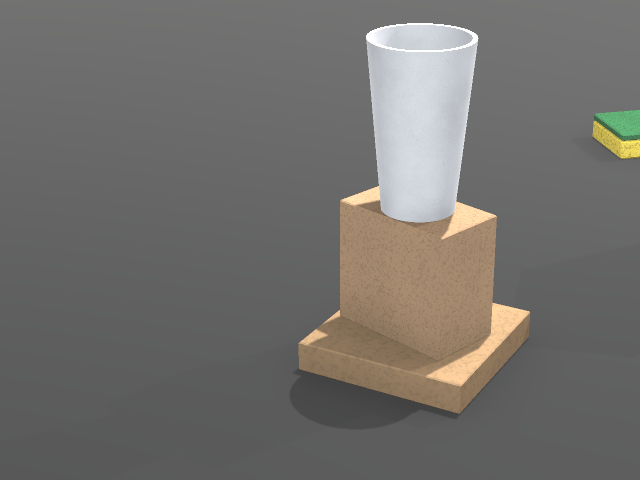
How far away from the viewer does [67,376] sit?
0.825 metres

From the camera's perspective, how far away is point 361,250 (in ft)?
2.690

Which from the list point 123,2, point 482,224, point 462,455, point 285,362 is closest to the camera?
point 462,455

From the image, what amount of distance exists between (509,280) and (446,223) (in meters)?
0.182

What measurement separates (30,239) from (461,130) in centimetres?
41.1

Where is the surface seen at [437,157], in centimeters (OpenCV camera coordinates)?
(7.0, -4.9, 76.7)

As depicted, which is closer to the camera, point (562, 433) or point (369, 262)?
point (562, 433)

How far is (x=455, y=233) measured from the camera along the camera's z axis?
77.2cm

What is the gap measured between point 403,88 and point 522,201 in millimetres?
371

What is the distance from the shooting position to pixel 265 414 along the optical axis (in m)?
0.781

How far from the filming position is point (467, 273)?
792 millimetres

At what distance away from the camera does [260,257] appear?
99.1 cm

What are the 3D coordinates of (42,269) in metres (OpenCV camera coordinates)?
(-0.210, 0.022, 0.974)

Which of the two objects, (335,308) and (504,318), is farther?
(335,308)

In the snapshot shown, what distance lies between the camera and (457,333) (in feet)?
2.634

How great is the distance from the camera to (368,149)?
3.986 ft

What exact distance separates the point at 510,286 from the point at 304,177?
27.3 cm
